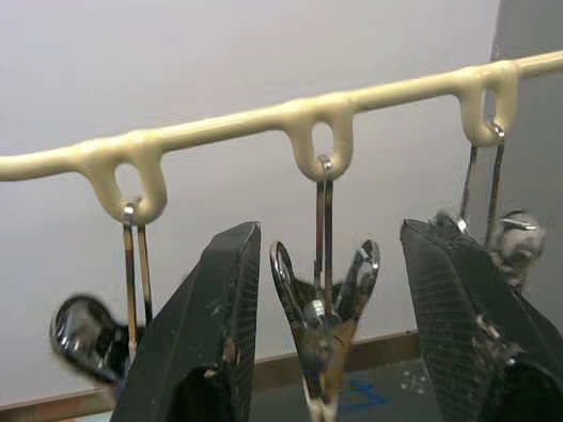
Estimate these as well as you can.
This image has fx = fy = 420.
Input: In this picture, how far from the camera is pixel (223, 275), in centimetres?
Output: Roughly 8 cm
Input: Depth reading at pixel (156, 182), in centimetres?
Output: Roughly 12 cm
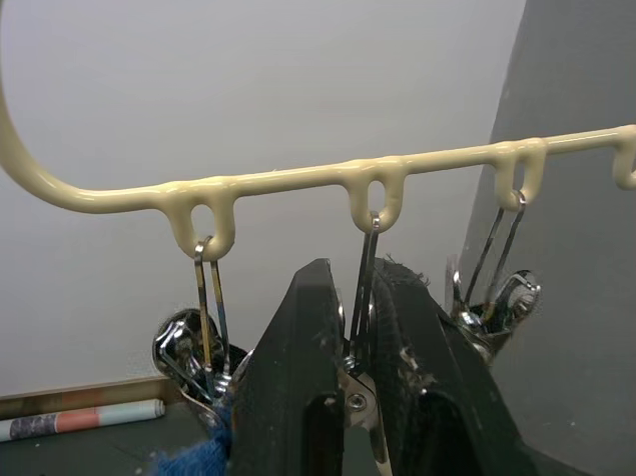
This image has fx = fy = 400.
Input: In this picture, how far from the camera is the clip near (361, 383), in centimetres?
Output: Roughly 9 cm
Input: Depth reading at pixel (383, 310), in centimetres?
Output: Roughly 8 cm
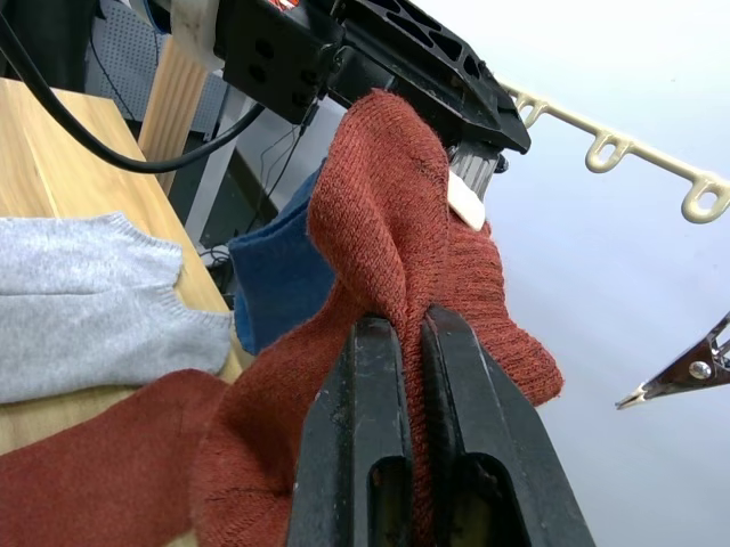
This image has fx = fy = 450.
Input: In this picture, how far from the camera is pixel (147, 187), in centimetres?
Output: Roughly 43 cm
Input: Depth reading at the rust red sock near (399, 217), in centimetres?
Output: Roughly 11 cm
